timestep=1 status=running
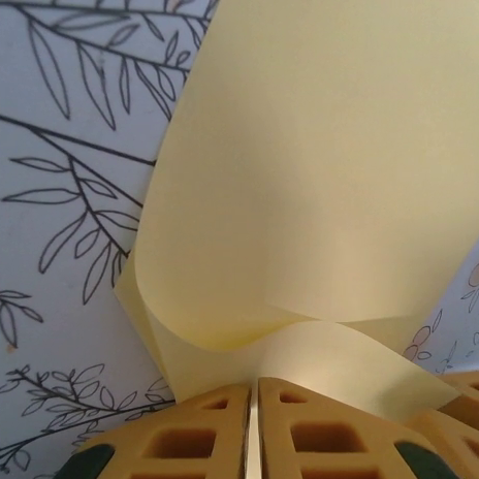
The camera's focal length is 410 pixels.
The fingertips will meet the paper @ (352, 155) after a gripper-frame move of 2 cm right, 5 cm up and 1 cm forward.
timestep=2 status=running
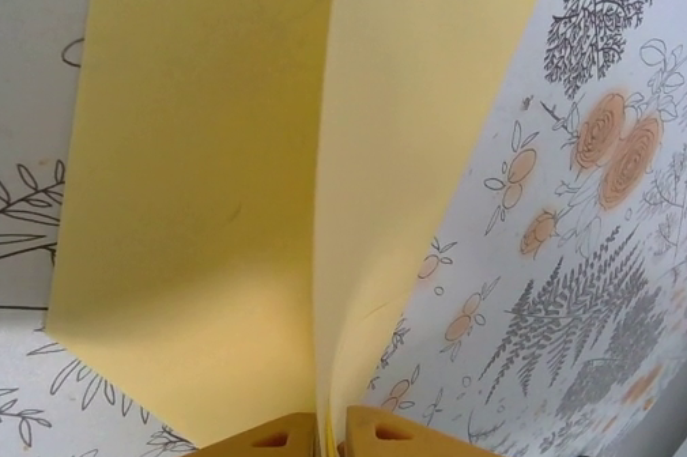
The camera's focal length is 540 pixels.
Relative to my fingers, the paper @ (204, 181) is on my left.
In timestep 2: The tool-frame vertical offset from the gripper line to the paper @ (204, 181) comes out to 4 cm up.
